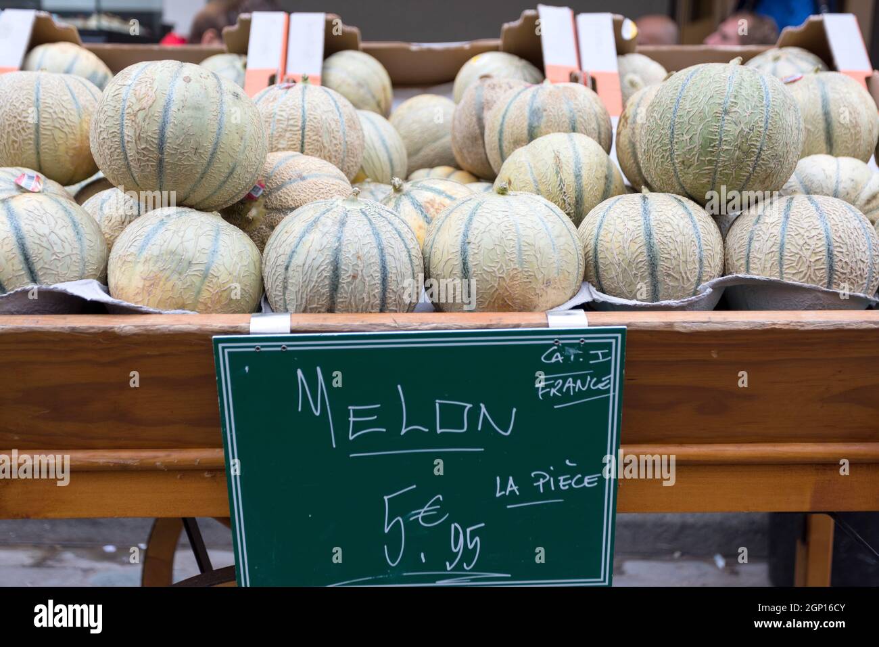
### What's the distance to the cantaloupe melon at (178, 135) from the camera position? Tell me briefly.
The cantaloupe melon at (178, 135) sits 937 millimetres from the camera.

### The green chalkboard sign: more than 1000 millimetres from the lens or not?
no

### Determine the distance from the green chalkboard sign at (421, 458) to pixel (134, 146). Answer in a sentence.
The vector from the green chalkboard sign at (421, 458) to pixel (134, 146) has a length of 352 millimetres.

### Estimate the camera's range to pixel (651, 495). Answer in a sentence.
The estimated depth of pixel (651, 495) from the camera is 874 millimetres.

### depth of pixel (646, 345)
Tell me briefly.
The depth of pixel (646, 345) is 838 millimetres.

